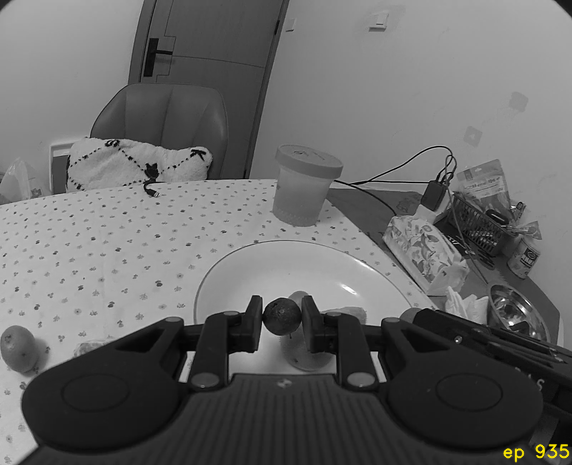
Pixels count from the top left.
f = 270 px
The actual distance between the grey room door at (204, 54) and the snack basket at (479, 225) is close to 157.6 cm.
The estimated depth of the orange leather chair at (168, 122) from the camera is 75.6 cm.
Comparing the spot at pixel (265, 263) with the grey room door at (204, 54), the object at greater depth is the grey room door at (204, 54).
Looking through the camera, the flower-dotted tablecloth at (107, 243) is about 27.3 cm away.
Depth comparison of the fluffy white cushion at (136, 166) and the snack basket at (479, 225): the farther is the fluffy white cushion.
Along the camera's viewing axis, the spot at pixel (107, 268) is 24.2 cm out.
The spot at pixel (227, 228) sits 35.8 cm from the camera.
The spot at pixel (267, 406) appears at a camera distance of 5.1 cm.
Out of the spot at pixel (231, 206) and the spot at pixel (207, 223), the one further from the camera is the spot at pixel (231, 206).
